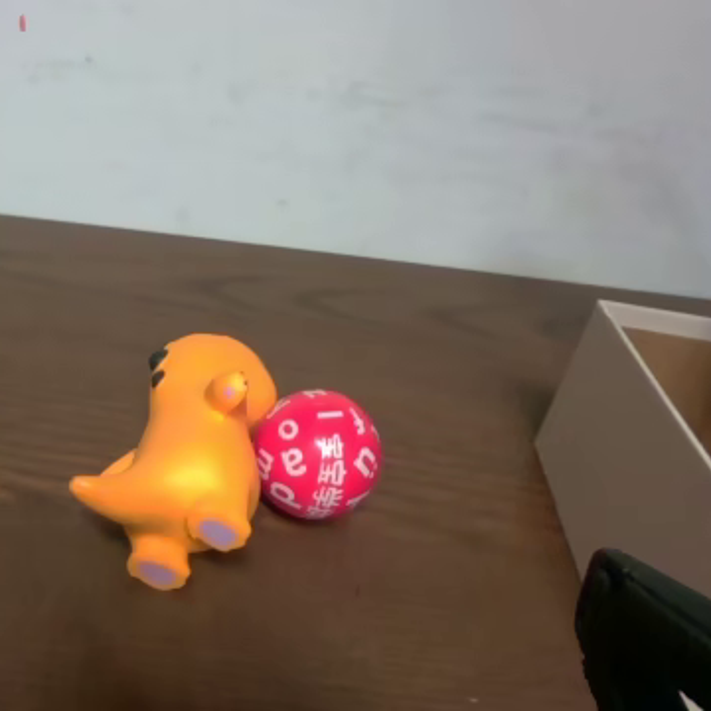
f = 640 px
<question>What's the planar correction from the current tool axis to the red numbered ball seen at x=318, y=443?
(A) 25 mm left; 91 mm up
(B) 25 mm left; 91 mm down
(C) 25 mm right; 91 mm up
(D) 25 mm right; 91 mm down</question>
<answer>(D)</answer>
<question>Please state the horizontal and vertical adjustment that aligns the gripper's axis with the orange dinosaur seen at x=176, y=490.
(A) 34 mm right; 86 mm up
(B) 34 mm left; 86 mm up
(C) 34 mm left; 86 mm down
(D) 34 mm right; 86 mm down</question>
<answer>(C)</answer>
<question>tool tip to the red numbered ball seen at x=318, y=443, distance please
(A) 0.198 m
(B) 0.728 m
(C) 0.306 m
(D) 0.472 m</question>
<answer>(A)</answer>
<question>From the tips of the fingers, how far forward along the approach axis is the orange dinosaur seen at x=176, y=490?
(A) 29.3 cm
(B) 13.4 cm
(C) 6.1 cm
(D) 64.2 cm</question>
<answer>(B)</answer>
